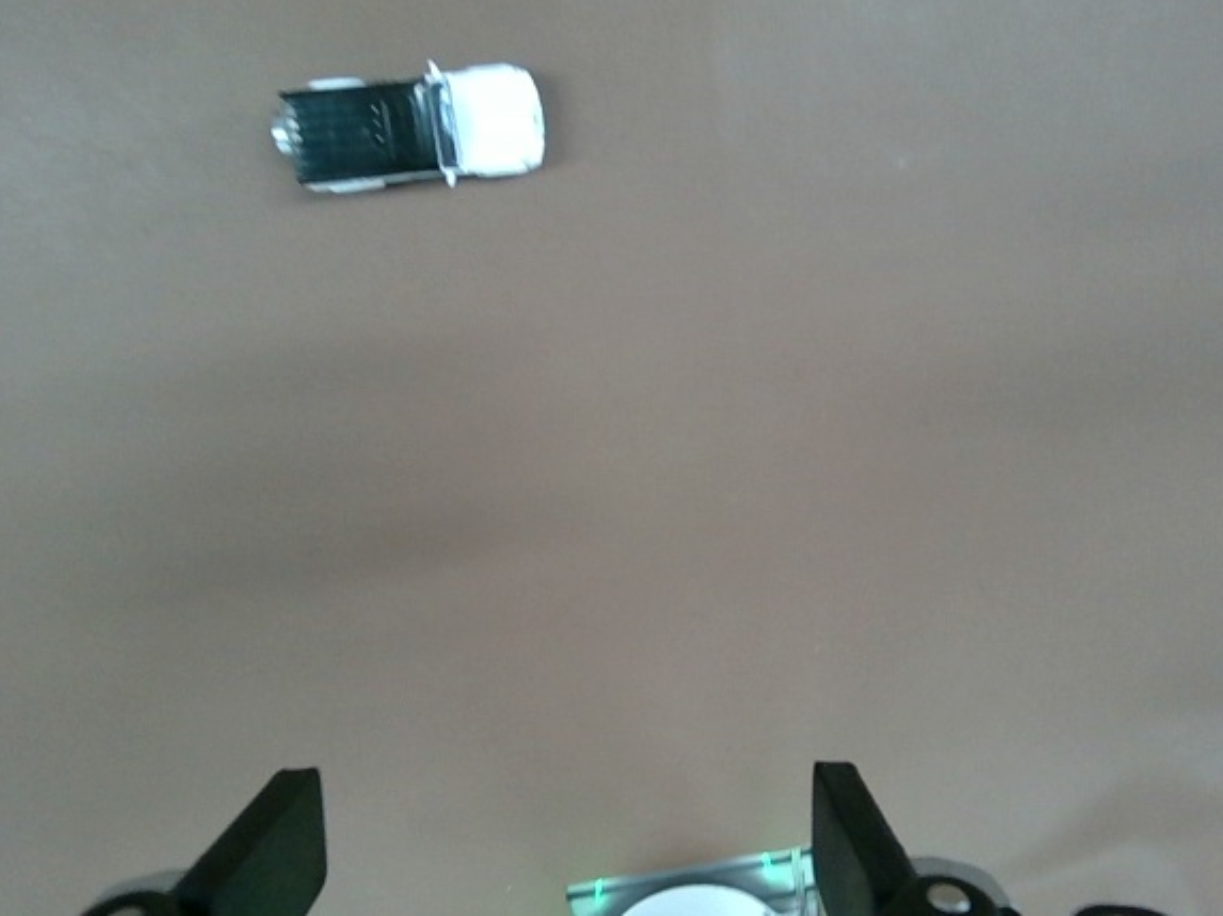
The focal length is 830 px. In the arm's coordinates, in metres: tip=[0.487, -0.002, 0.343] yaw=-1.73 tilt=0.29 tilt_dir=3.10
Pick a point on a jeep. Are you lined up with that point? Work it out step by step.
Jeep: at (408, 129)
Going straight down, the gripper lands at: (585, 353)
Gap right in the image ≈ -0.085 m
Gap up in the image ≈ 0.125 m
Image right, in the arm's axes = (cos(yaw), sin(yaw)) = (cos(-1.73), sin(-1.73)) = (-0.159, -0.987)
Image up, in the arm's axes = (-sin(yaw), cos(yaw)) = (0.987, -0.159)
Move = gap right × image right + gap up × image up = -0.085 × (-0.159, -0.987) + 0.125 × (0.987, -0.159) = (0.137, 0.064) m
Target = tip + move = (0.487, -0.002) + (0.137, 0.064) = (0.624, 0.062) m
Distance to move = √(0.137² + 0.064²) = 0.151 m
Lined up (within 0.02 m)? 0.151 ≥ 0.02, so no
